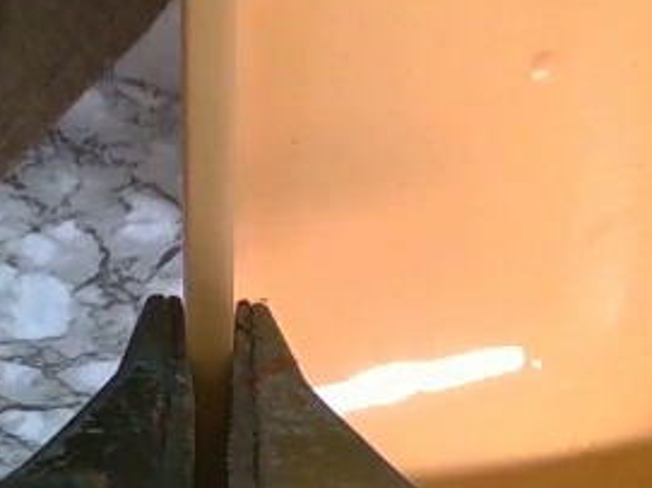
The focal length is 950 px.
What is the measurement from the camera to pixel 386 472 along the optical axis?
8.4cm

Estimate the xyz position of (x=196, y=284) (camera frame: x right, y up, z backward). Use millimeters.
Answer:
(-15, -5, -107)

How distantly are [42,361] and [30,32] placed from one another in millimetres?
102

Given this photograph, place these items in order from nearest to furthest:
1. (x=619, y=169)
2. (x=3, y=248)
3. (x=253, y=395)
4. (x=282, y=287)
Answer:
1. (x=253, y=395)
2. (x=282, y=287)
3. (x=619, y=169)
4. (x=3, y=248)

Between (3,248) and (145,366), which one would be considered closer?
(145,366)

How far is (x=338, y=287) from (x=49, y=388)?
12.5 cm

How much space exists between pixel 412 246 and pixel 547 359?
5.3 centimetres

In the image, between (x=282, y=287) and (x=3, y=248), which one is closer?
(x=282, y=287)

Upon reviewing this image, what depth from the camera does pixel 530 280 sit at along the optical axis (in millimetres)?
234

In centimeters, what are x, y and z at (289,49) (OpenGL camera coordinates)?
(-0.8, 4.0, -19.0)

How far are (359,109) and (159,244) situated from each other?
0.378 ft

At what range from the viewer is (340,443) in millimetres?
90

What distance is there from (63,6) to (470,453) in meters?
0.17

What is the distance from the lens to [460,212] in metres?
0.22

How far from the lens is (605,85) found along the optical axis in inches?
8.88

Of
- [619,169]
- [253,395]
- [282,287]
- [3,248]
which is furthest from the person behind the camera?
[3,248]

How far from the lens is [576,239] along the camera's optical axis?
0.774 ft

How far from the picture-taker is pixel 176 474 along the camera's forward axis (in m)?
0.08

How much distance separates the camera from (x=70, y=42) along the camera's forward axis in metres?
0.27

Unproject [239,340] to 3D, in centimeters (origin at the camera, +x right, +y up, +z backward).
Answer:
(-1.1, -1.2, -12.0)

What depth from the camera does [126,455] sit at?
8.5 cm

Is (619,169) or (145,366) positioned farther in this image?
(619,169)

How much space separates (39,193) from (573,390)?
0.542ft
